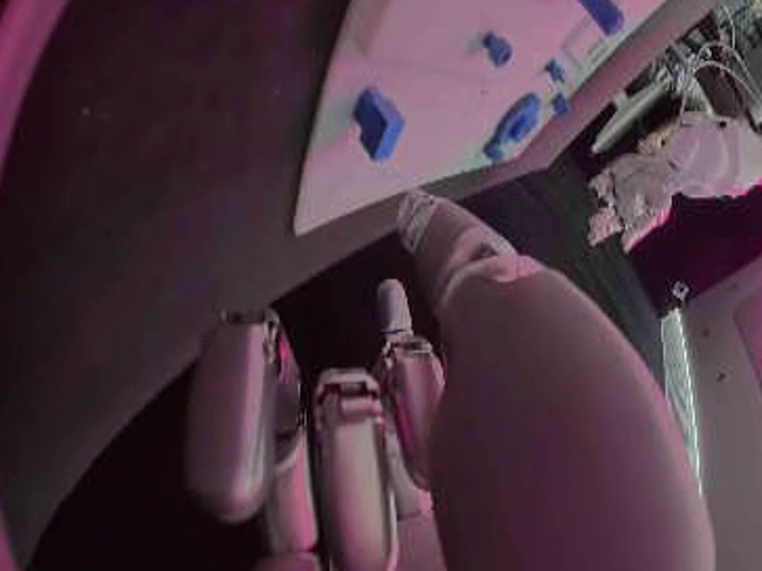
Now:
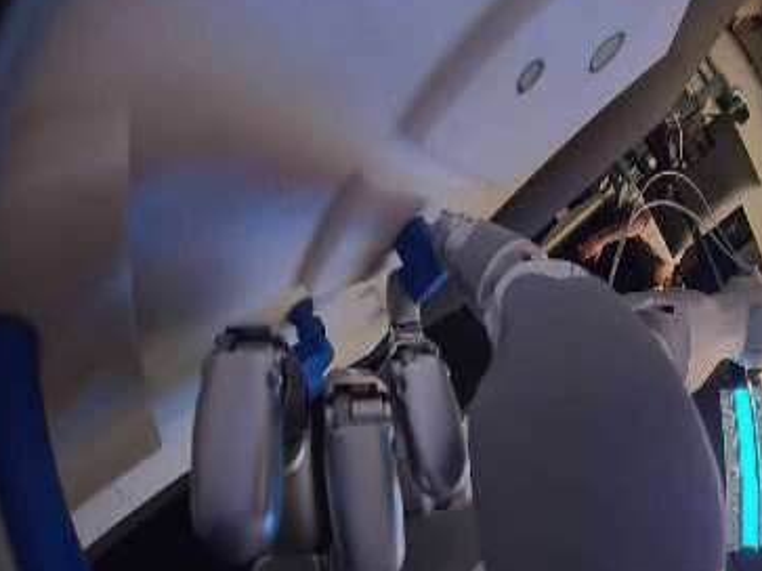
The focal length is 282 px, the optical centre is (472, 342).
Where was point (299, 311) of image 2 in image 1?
[554, 63]
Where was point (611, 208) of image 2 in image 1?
[670, 96]
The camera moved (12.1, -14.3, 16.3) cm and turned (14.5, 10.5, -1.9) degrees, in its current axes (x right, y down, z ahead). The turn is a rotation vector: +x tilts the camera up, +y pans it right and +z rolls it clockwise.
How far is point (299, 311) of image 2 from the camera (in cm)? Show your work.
In image 1: (554, 63)
Lens distortion: too large to triangulate
Estimated depth ≈ 11.7 cm
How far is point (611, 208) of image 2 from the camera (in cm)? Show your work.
In image 1: (670, 96)
Lens distortion: too large to triangulate
Estimated depth ≈ 144.7 cm
